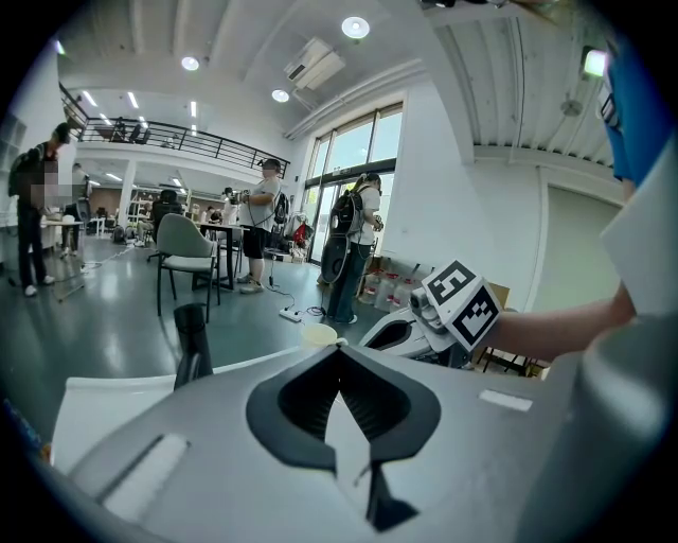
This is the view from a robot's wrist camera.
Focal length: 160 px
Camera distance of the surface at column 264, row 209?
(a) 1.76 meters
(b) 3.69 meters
(a)
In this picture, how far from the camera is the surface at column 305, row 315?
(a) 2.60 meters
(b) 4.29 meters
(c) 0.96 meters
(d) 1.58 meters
(d)
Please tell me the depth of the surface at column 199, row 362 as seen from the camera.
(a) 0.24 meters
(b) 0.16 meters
(b)
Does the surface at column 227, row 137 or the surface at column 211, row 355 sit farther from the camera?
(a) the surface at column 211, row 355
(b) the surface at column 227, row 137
(b)
